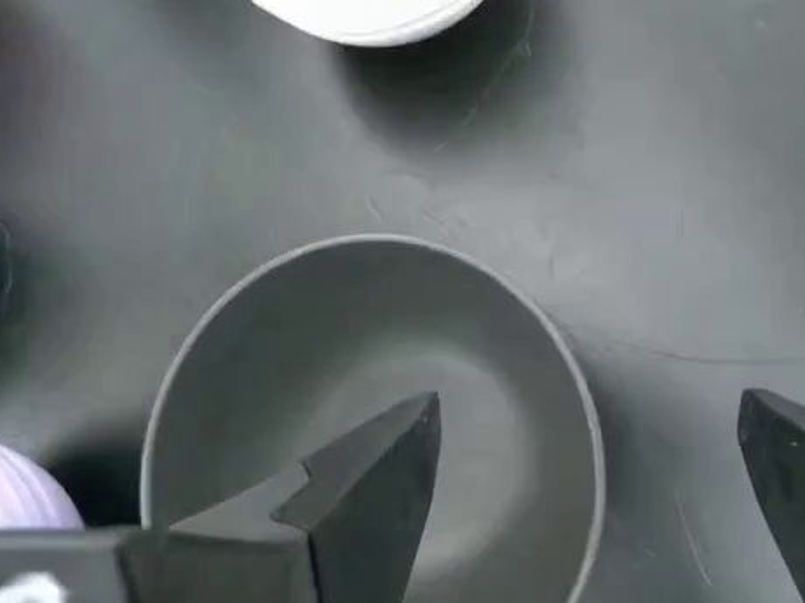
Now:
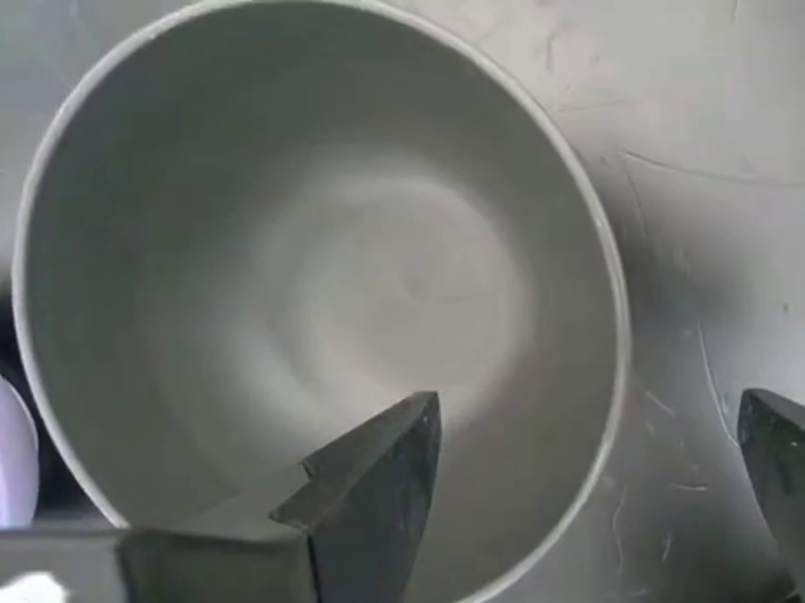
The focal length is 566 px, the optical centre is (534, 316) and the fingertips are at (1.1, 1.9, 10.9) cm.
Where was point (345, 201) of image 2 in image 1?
[388, 374]
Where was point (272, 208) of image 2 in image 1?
[332, 378]
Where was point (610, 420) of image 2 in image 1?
[592, 538]
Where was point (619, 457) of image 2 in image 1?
[603, 582]
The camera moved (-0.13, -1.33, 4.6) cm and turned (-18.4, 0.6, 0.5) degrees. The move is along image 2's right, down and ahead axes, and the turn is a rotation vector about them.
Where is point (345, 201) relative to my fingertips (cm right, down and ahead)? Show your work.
Match in image 1: (388, 374)
Lens distortion: small
Without the rotation = (388, 374) rotated by (18.4, -0.6, -0.5) degrees = (379, 191)
Parallax in x = 379 - 345 = 34 px
Pixels from centre = 379 - 534 = -155 px
Depth = (focal length * move right - pixels from centre * move ahead) / parallax = (566 * (-0.13) - (-155) * 4.6) / 34 = (-73.58 - (-713)) / 34 = 639.42 / 34 = 18.8 cm
Right of the camera = (x - centre x) * depth / focal length = (345 - 534) * 18.8 / 566 = -6.3 cm
Down from the camera = (y - centre y) * depth / focal length = (201 - 316) * 18.8 / 566 = -3.8 cm
From the fingertips = (right, down, depth) - fingertips = (-6.3, -3.8, 18.8) - (1.1, 1.9, 10.9) = (-7.4, -5.7, 7.9) cm
Between the fingers? no
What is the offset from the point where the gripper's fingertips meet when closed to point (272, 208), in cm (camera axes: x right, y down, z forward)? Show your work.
Match in image 1: (332, 378)
Lens distortion: small
Without the rotation = (332, 378) rotated by (18.4, -0.6, -0.5) degrees = (322, 196)
Parallax in x = 322 - 272 = 50 px
Pixels from centre = 322 - 534 = -212 px
Depth = (focal length * move right - pixels from centre * move ahead) / parallax = (566 * (-0.13) - (-212) * 4.6) / 50 = (-73.58 - (-975.2)) / 50 = 901.62 / 50 = 18.0 cm
Right of the camera = (x - centre x) * depth / focal length = (272 - 534) * 18.0 / 566 = -8.3 cm
Down from the camera = (y - centre y) * depth / focal length = (208 - 316) * 18.0 / 566 = -3.4 cm
From the fingertips = (right, down, depth) - fingertips = (-8.3, -3.4, 18.0) - (1.1, 1.9, 10.9) = (-9.4, -5.3, 7.1) cm
Between the fingers? no
